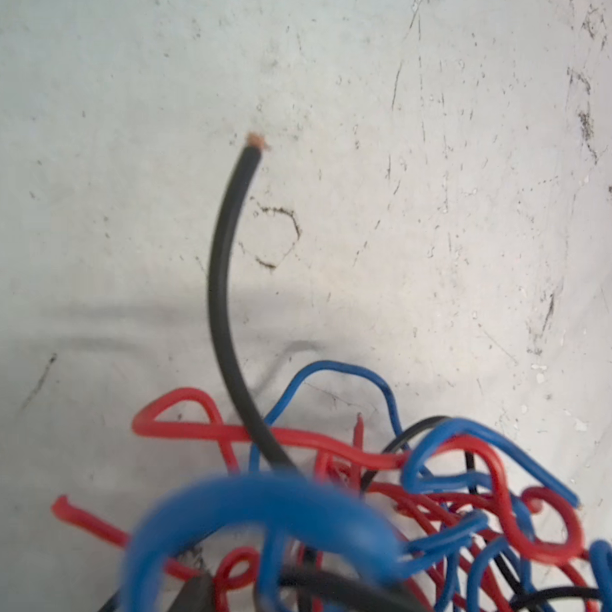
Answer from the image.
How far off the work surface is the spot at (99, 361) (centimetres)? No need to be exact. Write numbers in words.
Zero centimetres.

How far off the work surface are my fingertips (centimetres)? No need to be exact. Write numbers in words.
Three centimetres.

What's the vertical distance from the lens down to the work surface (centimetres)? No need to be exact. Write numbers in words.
Twelve centimetres.

